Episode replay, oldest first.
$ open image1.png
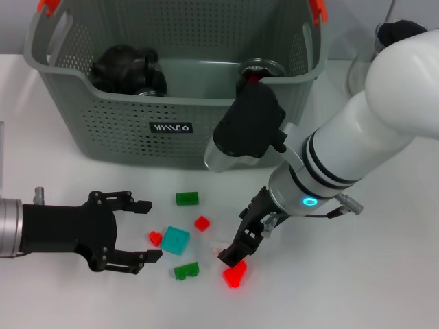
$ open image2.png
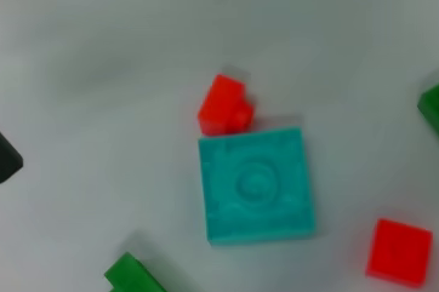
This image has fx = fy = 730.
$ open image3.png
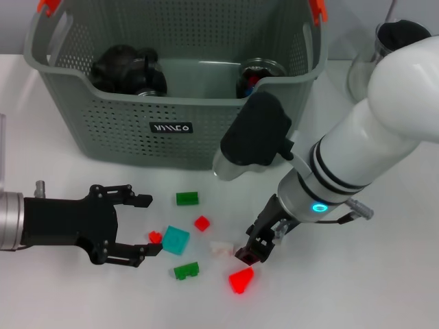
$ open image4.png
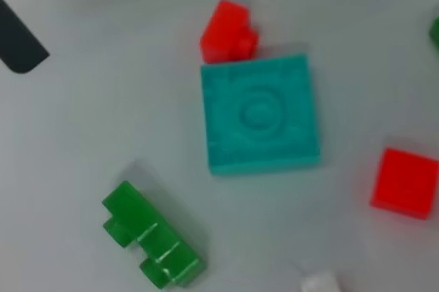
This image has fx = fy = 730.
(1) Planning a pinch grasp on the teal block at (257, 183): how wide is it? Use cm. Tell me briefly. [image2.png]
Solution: That'd be about 3.2 cm.
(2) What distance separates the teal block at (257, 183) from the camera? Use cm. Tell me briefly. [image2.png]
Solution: Around 21.8 cm.
